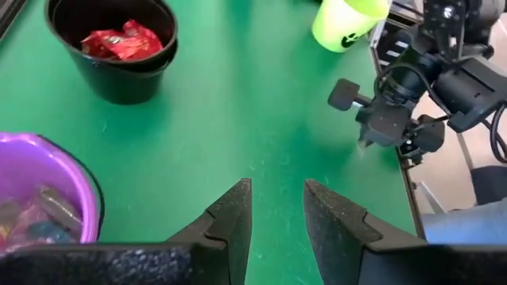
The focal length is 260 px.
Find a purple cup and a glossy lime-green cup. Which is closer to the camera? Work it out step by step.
Purple cup: at (36, 165), depth ≈ 23.0 cm
Glossy lime-green cup: at (347, 17), depth ≈ 53.5 cm
Comparison: 23.0 < 53.5
Closer: purple cup
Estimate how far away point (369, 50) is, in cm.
68.4
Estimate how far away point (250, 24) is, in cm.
56.9
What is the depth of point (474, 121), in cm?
30.2
